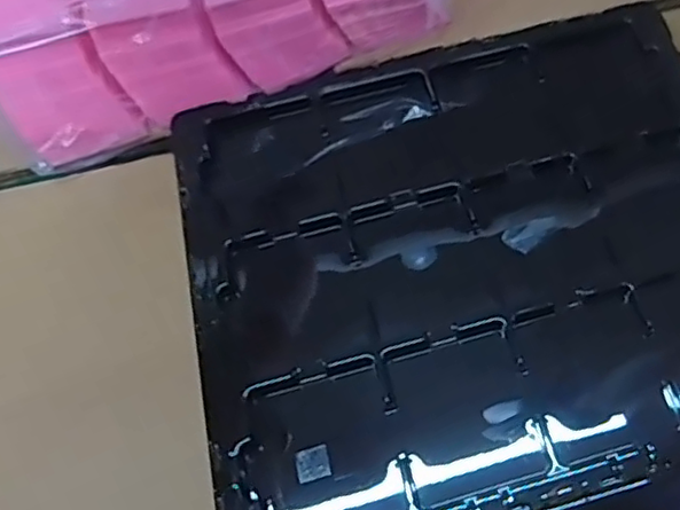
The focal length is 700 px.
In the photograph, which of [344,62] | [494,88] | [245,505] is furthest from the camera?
[344,62]

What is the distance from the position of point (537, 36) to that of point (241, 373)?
13.06 inches

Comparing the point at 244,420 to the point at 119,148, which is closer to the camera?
the point at 244,420

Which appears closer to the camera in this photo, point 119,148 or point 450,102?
point 450,102

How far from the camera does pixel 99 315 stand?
1.891ft

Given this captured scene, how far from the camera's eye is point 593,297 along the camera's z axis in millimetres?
423

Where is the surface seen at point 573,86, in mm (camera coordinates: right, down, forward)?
(174, -126, 500)

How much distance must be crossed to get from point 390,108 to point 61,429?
32.8 cm

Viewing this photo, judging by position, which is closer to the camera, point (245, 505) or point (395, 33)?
point (245, 505)

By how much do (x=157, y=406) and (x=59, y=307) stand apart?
0.101 meters

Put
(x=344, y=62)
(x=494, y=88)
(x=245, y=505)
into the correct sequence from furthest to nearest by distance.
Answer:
(x=344, y=62) > (x=494, y=88) > (x=245, y=505)

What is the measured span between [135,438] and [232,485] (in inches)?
6.95

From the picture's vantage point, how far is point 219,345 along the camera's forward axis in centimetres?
45.6

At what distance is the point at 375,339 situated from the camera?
440 millimetres

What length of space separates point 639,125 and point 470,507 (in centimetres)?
29.0

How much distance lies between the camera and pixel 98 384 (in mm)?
565

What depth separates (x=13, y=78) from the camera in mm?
564

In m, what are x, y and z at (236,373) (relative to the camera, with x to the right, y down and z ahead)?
(-0.058, 0.073, 0.447)

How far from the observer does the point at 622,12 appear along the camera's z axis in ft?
1.711

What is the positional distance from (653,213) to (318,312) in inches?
9.07

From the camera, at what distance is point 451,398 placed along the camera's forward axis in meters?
0.422

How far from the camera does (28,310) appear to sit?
553 millimetres

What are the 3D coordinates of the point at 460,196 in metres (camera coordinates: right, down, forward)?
(0.084, -0.040, 0.473)
